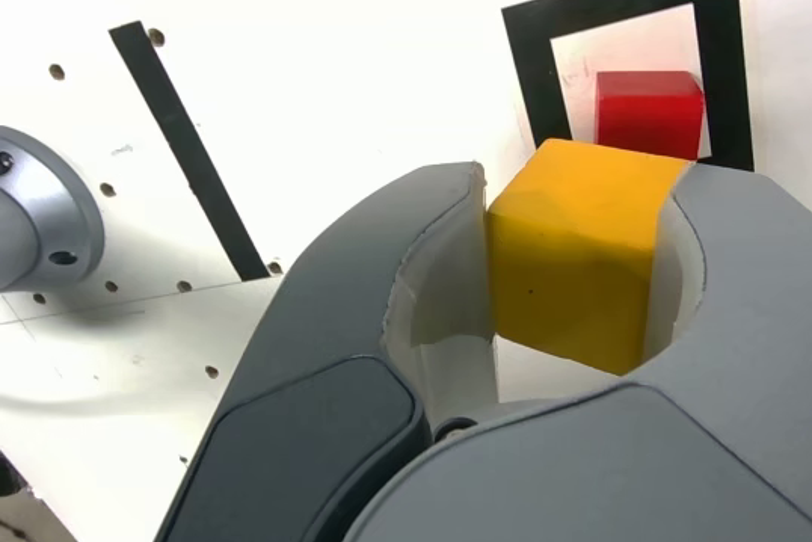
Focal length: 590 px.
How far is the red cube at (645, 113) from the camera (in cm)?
22.5
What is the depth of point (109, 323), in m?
0.38
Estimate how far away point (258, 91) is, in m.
0.29
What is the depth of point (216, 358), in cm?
38.1
